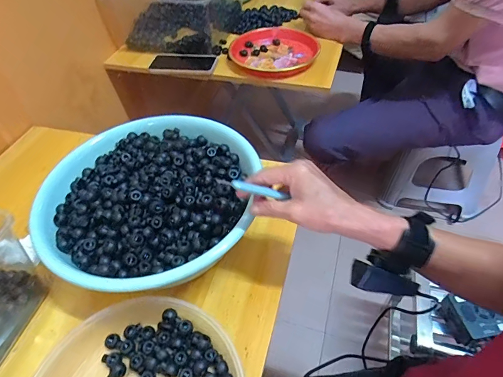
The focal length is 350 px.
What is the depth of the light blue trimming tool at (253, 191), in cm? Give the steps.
Edges: (216, 180), (289, 198)
Actual size across the line of sight ≈ 7.9 cm
Apparent size = √((289 - 216)² + (198 - 180)²) = 75 px
Depth = focal length × actual size / apparent size = 350 × 7.9 / 75 = 36.9 cm
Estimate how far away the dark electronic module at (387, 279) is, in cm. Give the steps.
Edges: (351, 270), (417, 293)
Actual size across the line of sight ≈ 7.4 cm
Apparent size = √((417 - 351)² + (293 - 270)²) = 70 px
Depth = focal length × actual size / apparent size = 350 × 7.4 / 70 = 37.0 cm
